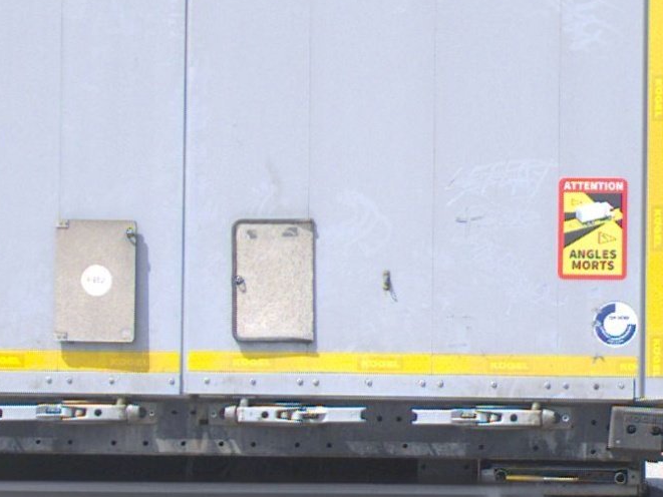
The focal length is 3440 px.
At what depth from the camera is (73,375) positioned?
337 inches

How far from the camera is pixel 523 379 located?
8.46 metres

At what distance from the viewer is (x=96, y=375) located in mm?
8545

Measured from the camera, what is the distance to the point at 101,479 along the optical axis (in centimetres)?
1106

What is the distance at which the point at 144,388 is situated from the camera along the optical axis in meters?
8.53

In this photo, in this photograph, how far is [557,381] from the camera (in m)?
8.47

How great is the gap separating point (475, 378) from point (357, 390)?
0.29 metres

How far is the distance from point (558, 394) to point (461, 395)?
0.27 m

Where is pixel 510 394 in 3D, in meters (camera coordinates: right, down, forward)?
(0.44, 0.36, 8.56)

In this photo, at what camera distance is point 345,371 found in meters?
8.49

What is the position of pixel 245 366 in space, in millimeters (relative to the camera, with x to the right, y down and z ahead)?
(-222, 299, 8820)

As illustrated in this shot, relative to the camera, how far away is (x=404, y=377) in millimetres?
8483

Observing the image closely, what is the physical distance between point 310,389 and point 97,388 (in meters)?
0.53

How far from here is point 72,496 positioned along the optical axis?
10.5m

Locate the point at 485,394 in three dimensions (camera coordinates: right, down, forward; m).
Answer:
(0.39, 0.36, 8.58)
